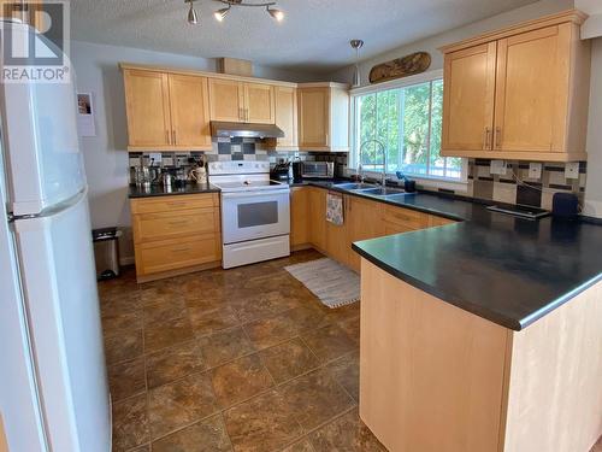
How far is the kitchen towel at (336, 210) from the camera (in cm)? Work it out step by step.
Endpoints: (334, 192), (334, 224)
True size ≈ 34.7 cm
Size in pixels = 224 - 192 = 32 px
Focal length ≈ 340 px
Distance = focal length * true size / size in pixels = 340 * 34.7 / 32 = 368.7 cm
